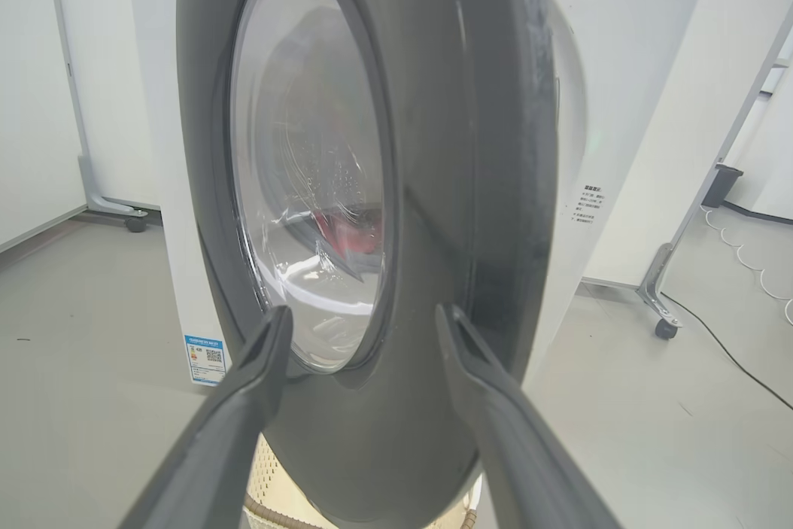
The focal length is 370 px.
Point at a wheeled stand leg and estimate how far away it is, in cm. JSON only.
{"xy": [666, 328], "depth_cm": 93.8}
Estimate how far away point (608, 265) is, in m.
1.043
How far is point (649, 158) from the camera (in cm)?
89.9
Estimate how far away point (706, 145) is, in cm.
87.2
